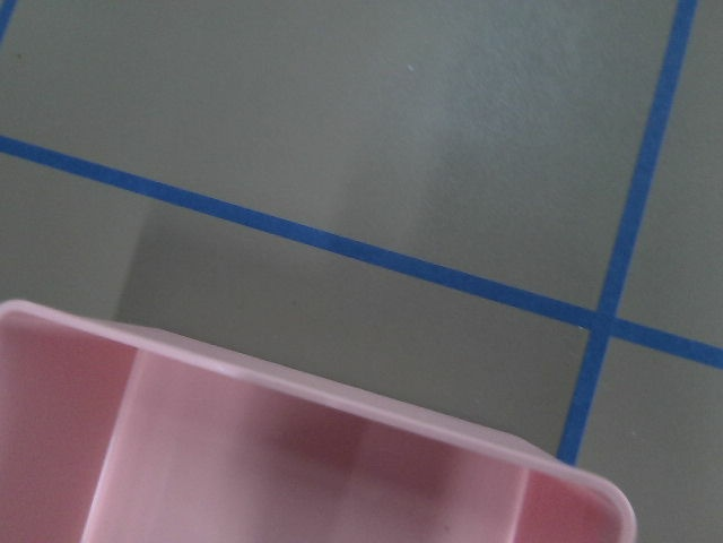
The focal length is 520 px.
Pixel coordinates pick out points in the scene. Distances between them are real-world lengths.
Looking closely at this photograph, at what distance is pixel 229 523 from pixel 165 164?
0.205 m

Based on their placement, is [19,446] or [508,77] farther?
[508,77]

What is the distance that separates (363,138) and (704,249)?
19.0 cm

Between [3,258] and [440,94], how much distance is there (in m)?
0.277

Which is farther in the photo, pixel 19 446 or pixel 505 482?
pixel 505 482

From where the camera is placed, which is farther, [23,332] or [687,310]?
[687,310]

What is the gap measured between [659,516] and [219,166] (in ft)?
0.981

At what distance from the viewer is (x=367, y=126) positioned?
29.8 centimetres

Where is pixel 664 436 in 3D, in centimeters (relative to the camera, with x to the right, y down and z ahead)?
(15.3, 8.4, 26.4)

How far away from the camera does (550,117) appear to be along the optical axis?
0.940ft

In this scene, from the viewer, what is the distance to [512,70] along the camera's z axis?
292mm

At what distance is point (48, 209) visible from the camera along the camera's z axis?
315 mm

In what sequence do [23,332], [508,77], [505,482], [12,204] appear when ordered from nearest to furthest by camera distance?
[23,332] < [505,482] < [508,77] < [12,204]

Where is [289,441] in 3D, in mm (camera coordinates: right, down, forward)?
(-39, 93, 282)

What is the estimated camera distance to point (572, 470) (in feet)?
0.559

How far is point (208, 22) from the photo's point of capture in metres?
0.316

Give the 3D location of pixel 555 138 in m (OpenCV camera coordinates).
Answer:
(0.105, -0.072, 0.285)

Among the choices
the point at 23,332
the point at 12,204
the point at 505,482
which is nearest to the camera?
the point at 23,332

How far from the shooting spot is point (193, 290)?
299 millimetres

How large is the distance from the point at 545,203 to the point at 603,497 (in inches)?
6.21

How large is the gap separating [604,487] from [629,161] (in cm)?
18.2

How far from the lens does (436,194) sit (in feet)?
0.949

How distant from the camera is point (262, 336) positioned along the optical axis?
11.49 inches
